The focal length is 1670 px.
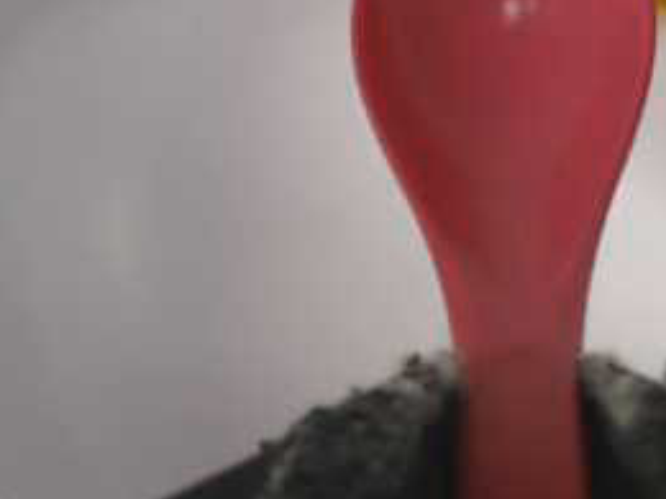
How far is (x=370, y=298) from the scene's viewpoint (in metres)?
0.259

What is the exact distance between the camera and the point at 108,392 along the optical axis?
236 millimetres

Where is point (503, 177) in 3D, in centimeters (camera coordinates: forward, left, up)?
(17.4, -1.8, 0.8)

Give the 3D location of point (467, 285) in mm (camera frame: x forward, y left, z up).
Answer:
(169, -14, -4)

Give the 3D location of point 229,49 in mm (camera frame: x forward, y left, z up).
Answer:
(246, 15, 29)

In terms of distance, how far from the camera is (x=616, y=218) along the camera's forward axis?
255 millimetres

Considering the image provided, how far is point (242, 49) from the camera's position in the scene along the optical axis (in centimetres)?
24.7

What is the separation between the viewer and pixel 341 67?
254 millimetres

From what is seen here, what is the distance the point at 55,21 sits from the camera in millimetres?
230

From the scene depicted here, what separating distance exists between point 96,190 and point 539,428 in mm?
99

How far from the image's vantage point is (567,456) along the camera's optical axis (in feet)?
0.506

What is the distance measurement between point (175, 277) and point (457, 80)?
8.0cm

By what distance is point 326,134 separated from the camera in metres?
0.256

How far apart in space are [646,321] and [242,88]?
0.071 metres

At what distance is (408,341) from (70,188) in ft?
0.191

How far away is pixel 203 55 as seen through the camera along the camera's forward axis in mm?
244

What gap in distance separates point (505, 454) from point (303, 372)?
101 mm
